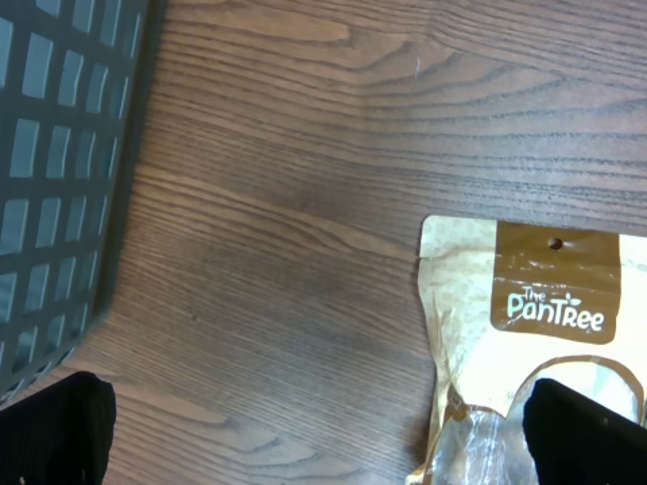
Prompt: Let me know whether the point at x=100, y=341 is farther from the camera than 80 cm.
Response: No.

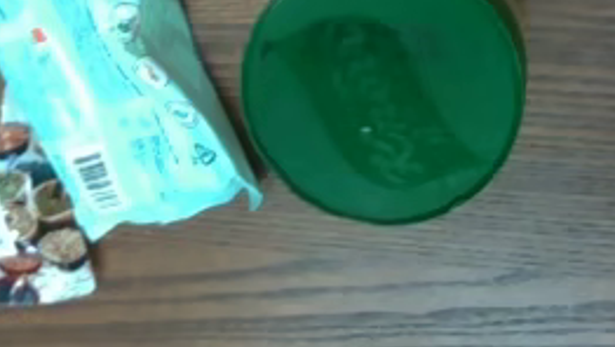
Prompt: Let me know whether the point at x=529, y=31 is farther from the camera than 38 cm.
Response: No.

